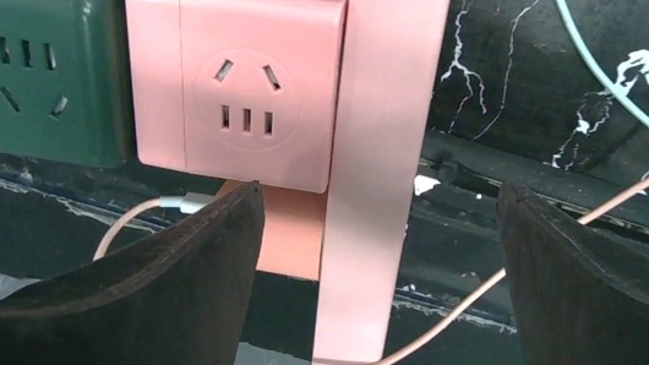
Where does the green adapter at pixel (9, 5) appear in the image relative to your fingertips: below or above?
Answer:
The green adapter at pixel (9, 5) appears above the fingertips in the image.
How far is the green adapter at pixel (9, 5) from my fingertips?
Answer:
That's about 10.8 cm.
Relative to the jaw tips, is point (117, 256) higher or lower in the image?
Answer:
Point (117, 256) is lower in the image.
